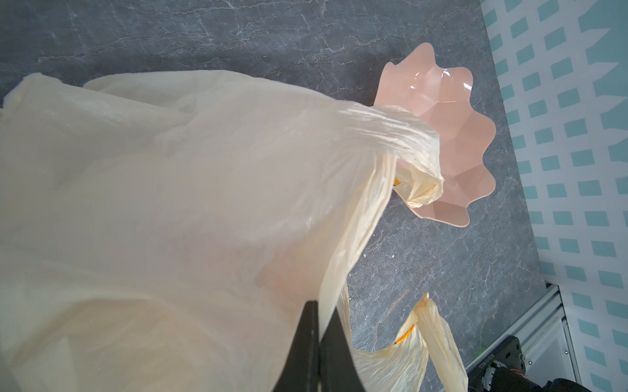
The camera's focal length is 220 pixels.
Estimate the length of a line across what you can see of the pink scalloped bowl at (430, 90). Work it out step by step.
Real span ≈ 24.1 cm
Opposite edges: (412, 52), (467, 206)
Span in the image = √((467 - 412)² + (206 - 52)²) = 164 px
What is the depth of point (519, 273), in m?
0.481
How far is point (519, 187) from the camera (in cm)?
52.0
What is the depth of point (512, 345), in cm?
42.4
